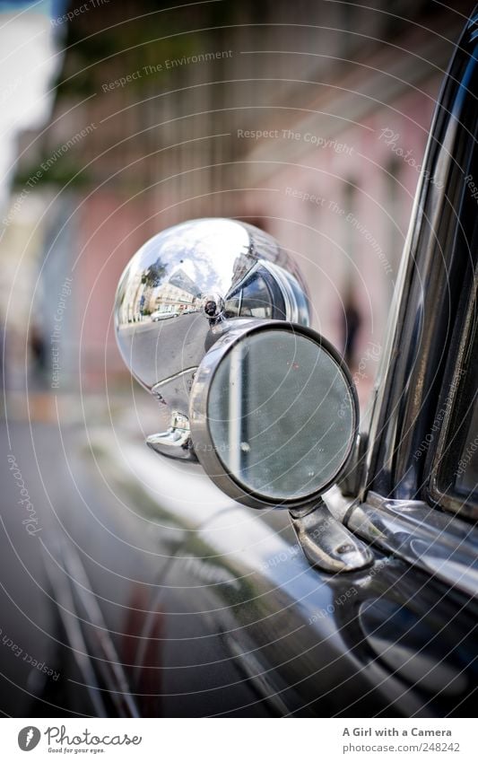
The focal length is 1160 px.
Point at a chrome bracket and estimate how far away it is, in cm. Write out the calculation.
Location: (328, 540)
Edges: (291, 510), (362, 568)
Size in pixels = sqrt((362 - 291)^2 + (568 - 510)^2) = 92 px
Real size ≈ 6.3 cm
Distance from the camera = focal length * real size / size in pixels = 1160 * 6.3 / 92 = 79.4 cm
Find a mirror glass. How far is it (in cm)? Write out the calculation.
Location: (281, 414)
Edges: (266, 331), (295, 498)
Size in pixels = sqrt((295 - 266)^2 + (498 - 331)^2) = 169 px
Real size ≈ 10.7 cm
Distance from the camera = focal length * real size / size in pixels = 1160 * 10.7 / 169 = 73.4 cm
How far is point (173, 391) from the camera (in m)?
0.833
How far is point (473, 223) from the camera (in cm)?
85.6
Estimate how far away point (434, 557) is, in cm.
78.5
